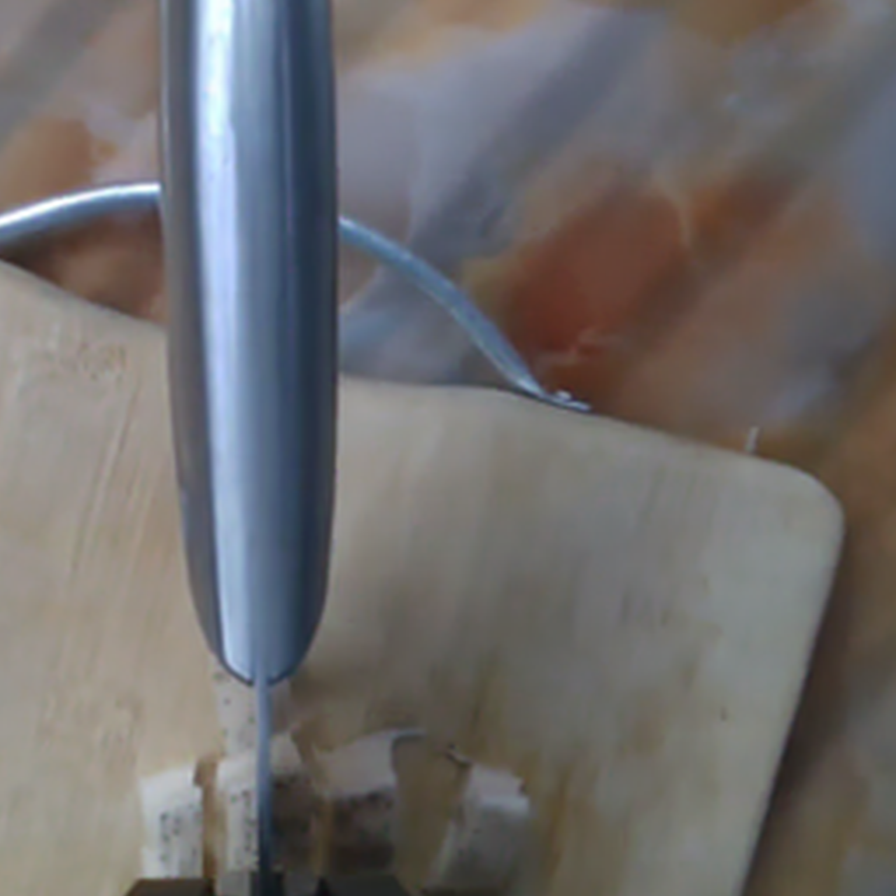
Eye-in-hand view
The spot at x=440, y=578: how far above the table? Approximately 18 millimetres
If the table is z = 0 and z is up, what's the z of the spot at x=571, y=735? Approximately 19 millimetres
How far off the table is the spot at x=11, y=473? Approximately 17 millimetres
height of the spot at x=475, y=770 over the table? Approximately 19 millimetres
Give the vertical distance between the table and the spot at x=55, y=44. Approximately 0 millimetres
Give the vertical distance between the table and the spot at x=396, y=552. Approximately 18 millimetres
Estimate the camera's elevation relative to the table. Approximately 305 millimetres
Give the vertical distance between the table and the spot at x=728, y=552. Approximately 18 millimetres
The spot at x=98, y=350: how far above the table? Approximately 17 millimetres
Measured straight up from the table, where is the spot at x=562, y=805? Approximately 19 millimetres
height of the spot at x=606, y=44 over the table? Approximately 0 millimetres
